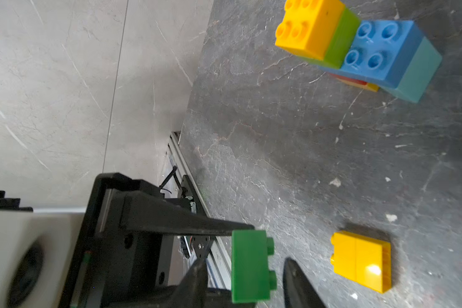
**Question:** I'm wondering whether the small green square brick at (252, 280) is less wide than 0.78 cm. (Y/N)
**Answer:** N

